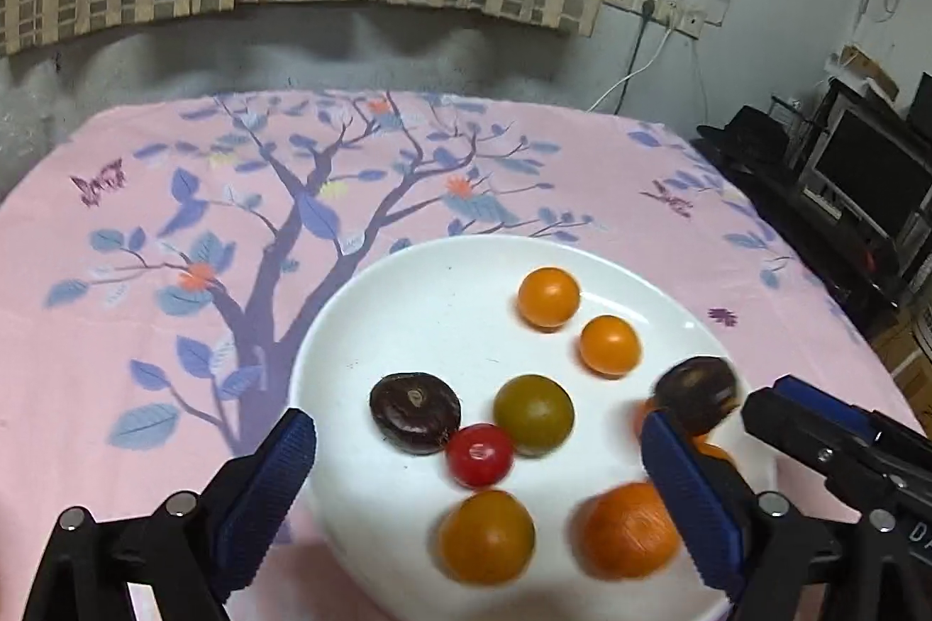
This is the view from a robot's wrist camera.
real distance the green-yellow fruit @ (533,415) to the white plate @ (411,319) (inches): 4
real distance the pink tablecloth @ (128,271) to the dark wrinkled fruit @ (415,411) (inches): 9
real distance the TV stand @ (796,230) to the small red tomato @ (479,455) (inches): 44
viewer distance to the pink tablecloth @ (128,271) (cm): 23
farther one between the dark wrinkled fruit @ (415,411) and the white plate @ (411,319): white plate
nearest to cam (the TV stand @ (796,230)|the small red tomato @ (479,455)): small red tomato
